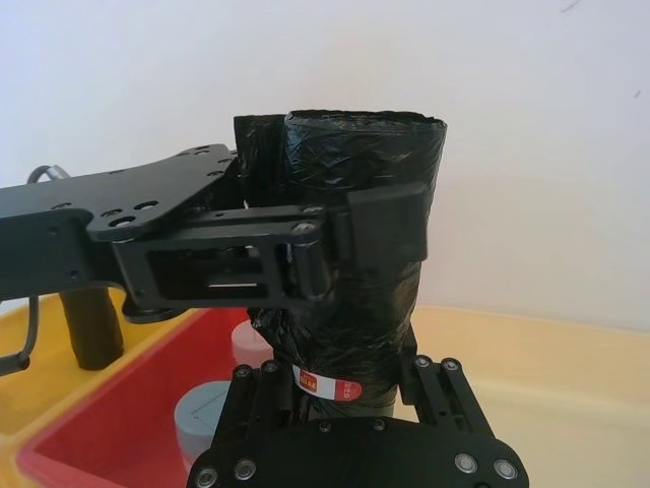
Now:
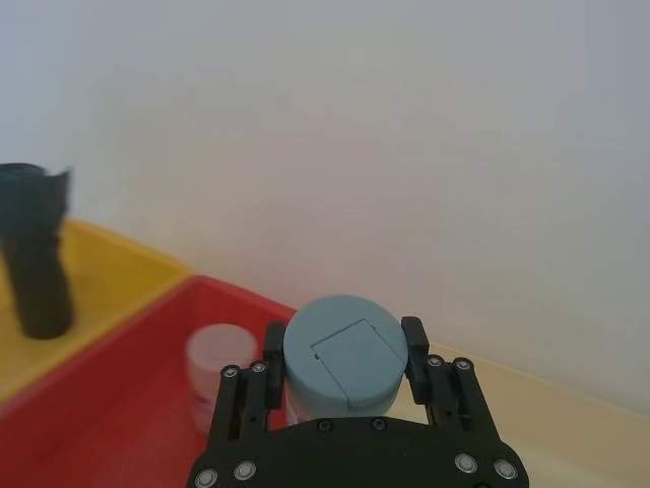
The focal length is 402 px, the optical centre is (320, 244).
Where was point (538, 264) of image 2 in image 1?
[479, 229]
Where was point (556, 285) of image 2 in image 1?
[497, 242]
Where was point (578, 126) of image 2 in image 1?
[476, 116]
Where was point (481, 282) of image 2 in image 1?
[441, 255]
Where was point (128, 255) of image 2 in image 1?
hidden
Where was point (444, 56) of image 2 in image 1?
[369, 86]
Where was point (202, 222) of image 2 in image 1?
hidden
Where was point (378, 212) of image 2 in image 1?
hidden
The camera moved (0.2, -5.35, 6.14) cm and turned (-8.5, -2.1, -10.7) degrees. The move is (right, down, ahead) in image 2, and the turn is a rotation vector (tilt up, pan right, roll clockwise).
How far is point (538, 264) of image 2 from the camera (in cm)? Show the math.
Match in image 1: (479, 229)
Lens distortion: small
Corrected for the turn = (479, 229) rotated by (8.5, 2.1, 10.7) degrees = (504, 200)
Parallax in y = 200 - 264 = -64 px
Pixels from centre = 200 - 244 = -44 px
Depth = (focal length × move down - pixels from centre × move ahead) / parallax = (402 × (-5.35) - (-44) × 6.14) / (-64) = (-2150.7 - (-270.16)) / (-64) = -1880.54 / (-64) = 29.4 cm
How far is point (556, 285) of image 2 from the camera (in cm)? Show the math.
Match in image 1: (497, 242)
Lens distortion: small
Corrected for the turn = (497, 242) rotated by (8.5, 2.1, 10.7) degrees = (519, 217)
Parallax in y = 217 - 285 = -68 px
Pixels from centre = 217 - 244 = -27 px
Depth = (focal length × move down - pixels from centre × move ahead) / parallax = (402 × (-5.35) - (-27) × 6.14) / (-68) = (-2150.7 - (-165.78)) / (-68) = -1984.92 / (-68) = 29.2 cm
